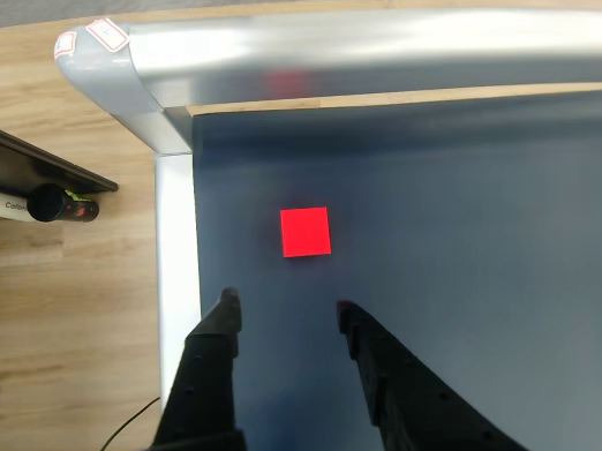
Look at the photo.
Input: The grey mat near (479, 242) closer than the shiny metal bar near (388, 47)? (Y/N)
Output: N
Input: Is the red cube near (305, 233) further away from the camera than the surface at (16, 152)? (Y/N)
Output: N
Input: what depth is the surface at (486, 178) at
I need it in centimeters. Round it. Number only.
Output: 23
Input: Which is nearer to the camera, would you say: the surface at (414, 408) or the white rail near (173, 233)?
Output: surface at (414, 408)
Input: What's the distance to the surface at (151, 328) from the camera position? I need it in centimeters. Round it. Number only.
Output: 89
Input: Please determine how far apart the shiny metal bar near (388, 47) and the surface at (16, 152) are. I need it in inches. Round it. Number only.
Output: 32
